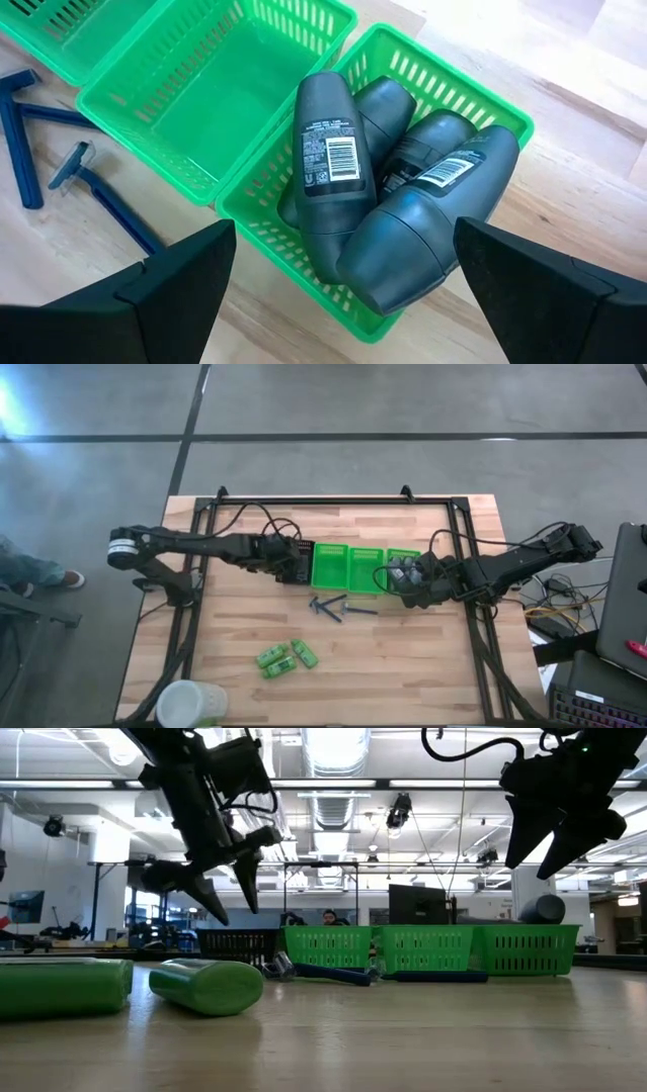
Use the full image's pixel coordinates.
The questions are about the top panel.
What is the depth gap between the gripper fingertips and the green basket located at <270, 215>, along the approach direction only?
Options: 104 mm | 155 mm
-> 104 mm
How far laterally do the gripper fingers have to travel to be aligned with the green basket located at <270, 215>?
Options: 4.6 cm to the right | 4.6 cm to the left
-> 4.6 cm to the left
